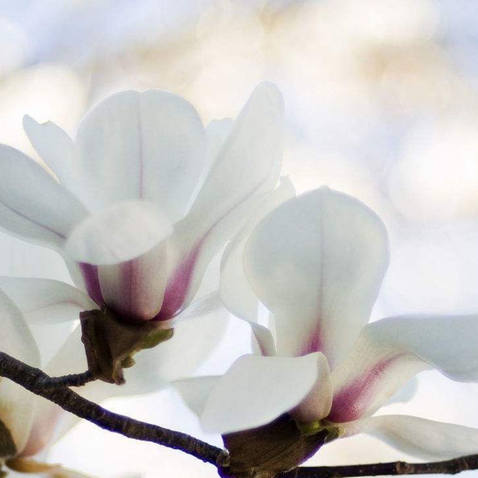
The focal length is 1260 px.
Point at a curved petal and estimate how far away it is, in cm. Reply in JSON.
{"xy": [440, 352], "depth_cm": 38.3}
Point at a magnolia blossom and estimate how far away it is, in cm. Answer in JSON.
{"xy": [339, 340], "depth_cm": 40.7}
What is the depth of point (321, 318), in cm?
40.6
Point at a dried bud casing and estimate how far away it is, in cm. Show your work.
Location: (271, 450)
Edges: (221, 467), (335, 428)
Size in the image = √((335 − 221)² + (467 − 428)²) = 120 px
Actual size ≈ 4.0 cm
Distance = focal length × actual size ÷ size in the image = 1260 × 4.0 ÷ 120 = 42.0 cm
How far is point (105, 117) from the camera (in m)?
0.399
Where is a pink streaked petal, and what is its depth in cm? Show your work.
Location: (317, 270)
Edges: (311, 351), (325, 188)
Size in the image = √((325 − 311)² + (351 − 188)²) = 164 px
Actual size ≈ 5.1 cm
Distance = focal length × actual size ÷ size in the image = 1260 × 5.1 ÷ 164 = 39.2 cm
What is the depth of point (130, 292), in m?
0.427
